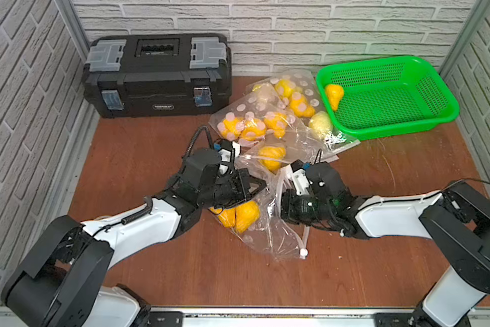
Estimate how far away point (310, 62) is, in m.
1.232
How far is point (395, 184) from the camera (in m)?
0.979
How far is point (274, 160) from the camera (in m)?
0.920
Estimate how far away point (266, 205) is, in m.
0.827
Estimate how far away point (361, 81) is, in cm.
117.8
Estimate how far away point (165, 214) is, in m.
0.607
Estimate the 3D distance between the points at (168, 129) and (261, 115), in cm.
29.4
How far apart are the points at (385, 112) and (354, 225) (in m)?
0.542
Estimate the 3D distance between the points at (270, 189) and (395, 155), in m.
0.410
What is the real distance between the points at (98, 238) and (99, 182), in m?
0.548
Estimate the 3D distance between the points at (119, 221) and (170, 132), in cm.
56.5
